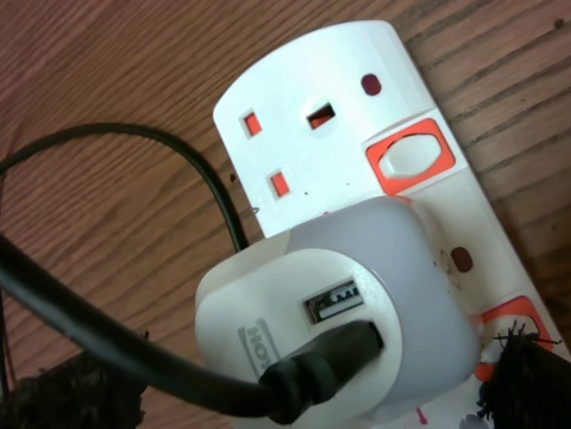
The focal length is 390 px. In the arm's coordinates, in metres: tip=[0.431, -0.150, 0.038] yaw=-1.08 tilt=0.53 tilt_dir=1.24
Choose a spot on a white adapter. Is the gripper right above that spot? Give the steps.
White adapter: pixel (340, 303)
Going straight down, the gripper lands at: (375, 304)
Error right in the image ≈ 0.008 m (measured parallel to the ground, though from here the point appears left of the landing spot)
Error up in the image ≈ 0.017 m
Image right, in the arm's axes = (cos(yaw), sin(yaw)) = (cos(-1.08), sin(-1.08)) = (0.471, -0.882)
Image up, in the arm's axes = (-sin(yaw), cos(yaw)) = (0.882, 0.471)
Move = error right * image right + error up * image up = 0.008 * (0.471, -0.882) + 0.017 * (0.882, 0.471) = (0.019, 0.001) m
Goal = tip + move = (0.431, -0.150) + (0.019, 0.001) = (0.450, -0.149) m
Length of the move = sqrt(0.019^2 + 0.001^2) = 0.019 m
Lined up (within 0.02 m)? 0.019 < 0.02, so yes
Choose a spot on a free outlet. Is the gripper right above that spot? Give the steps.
Free outlet: pixel (303, 136)
Going straight down, the gripper lands at: (375, 304)
Error right in the image ≈ -0.017 m
Error up in the image ≈ 0.057 m
Image right, in the arm's axes = (cos(yaw), sin(yaw)) = (cos(-1.08), sin(-1.08)) = (0.471, -0.882)
Image up, in the arm's axes = (-sin(yaw), cos(yaw)) = (0.882, 0.471)
Move = error right * image right + error up * image up = -0.017 * (0.471, -0.882) + 0.057 * (0.882, 0.471) = (0.042, 0.042) m
Goal = tip + move = (0.431, -0.150) + (0.042, 0.042) = (0.473, -0.108) m
Length of the move = sqrt(0.042^2 + 0.042^2) = 0.059 m
Lined up (within 0.02 m)? 0.059 >= 0.02, so no
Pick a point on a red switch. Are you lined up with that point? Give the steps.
Red switch: pixel (504, 324)
Going straight down, the gripper lands at: (375, 304)
Error right in the image ≈ 0.041 m
Error up in the image ≈ 0.005 m (measured parallel to the ground, though from here the point appears below the landing spot)
Image right, in the arm's axes = (cos(yaw), sin(yaw)) = (cos(-1.08), sin(-1.08)) = (0.471, -0.882)
Image up, in the arm's axes = (-sin(yaw), cos(yaw)) = (0.882, 0.471)
Move = error right * image right + error up * image up = 0.041 * (0.471, -0.882) + 0.005 * (0.882, 0.471) = (0.024, -0.034) m
Goal = tip + move = (0.431, -0.150) + (0.024, -0.034) = (0.455, -0.184) m
Length of the move = sqrt(0.024^2 + (-0.034)^2) = 0.042 m
Lined up (within 0.02 m)? 0.042 >= 0.02, so no
